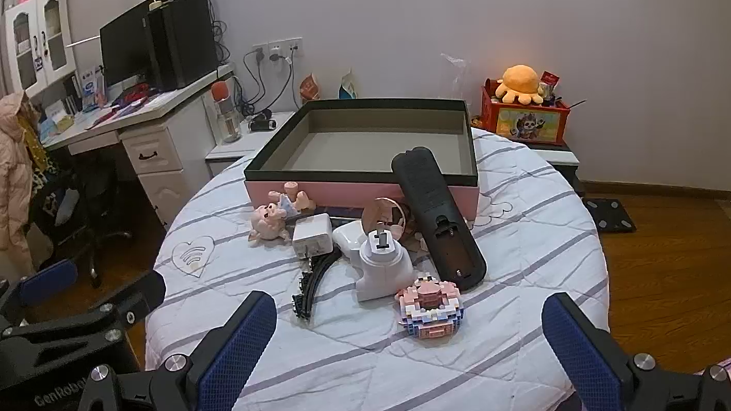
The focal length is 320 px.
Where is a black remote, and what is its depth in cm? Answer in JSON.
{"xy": [457, 257], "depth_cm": 29.3}
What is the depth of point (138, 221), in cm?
147.7
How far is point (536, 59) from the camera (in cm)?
117.9
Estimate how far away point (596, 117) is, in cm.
130.7
